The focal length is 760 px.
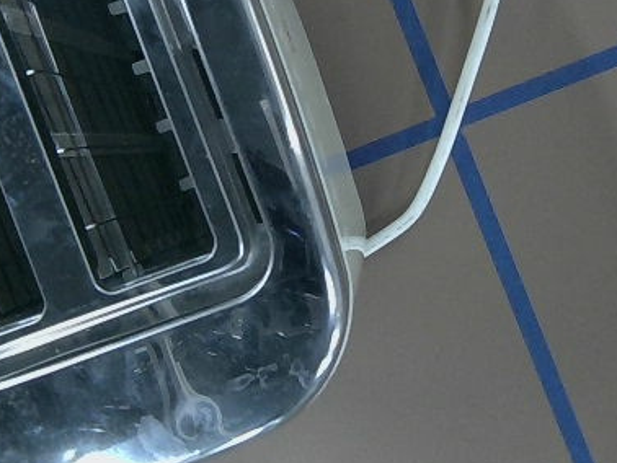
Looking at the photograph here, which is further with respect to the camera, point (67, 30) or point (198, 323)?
point (67, 30)

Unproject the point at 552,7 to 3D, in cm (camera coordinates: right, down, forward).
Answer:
(12.2, -11.2, 36.6)

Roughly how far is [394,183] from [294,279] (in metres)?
0.184

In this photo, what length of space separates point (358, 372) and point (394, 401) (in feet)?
0.079

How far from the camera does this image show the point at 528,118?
0.374 metres

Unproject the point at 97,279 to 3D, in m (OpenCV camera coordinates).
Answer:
(-0.059, 0.013, 0.218)

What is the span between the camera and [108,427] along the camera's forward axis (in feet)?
0.727

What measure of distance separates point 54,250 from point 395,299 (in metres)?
0.213

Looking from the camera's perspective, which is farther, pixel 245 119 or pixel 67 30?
pixel 67 30

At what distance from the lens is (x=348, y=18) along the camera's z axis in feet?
1.241

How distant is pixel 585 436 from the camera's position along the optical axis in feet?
1.281

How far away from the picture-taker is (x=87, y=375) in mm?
220

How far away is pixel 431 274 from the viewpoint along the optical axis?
1.277 feet

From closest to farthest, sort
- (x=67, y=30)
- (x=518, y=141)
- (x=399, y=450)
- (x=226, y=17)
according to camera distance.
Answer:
(x=226, y=17), (x=67, y=30), (x=518, y=141), (x=399, y=450)

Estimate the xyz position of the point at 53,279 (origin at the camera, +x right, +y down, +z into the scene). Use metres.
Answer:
(-0.072, 0.013, 0.217)

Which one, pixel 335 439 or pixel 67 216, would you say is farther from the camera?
pixel 335 439

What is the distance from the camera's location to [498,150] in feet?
1.239

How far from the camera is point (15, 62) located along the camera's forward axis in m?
0.215

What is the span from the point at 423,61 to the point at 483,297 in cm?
12.5

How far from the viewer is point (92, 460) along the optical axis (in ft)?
0.735

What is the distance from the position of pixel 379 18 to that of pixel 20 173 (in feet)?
0.720

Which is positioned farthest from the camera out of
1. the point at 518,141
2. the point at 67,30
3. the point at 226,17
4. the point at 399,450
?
the point at 399,450

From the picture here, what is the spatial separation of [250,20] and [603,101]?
0.230m
